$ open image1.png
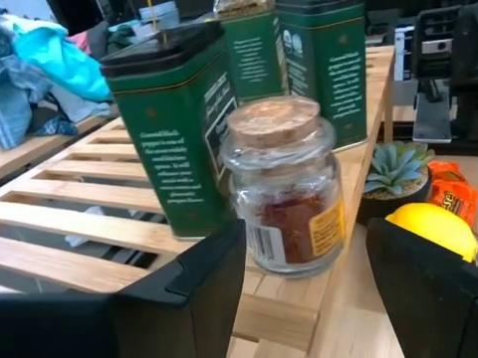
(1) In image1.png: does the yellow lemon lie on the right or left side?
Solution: right
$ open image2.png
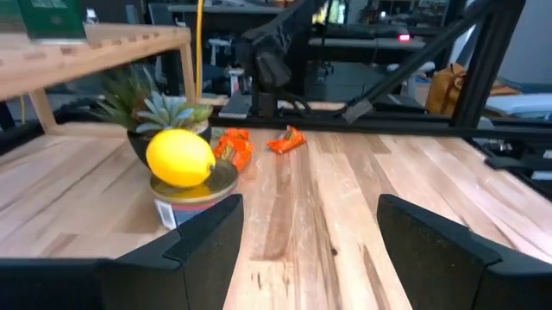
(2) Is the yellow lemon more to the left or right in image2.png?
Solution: left
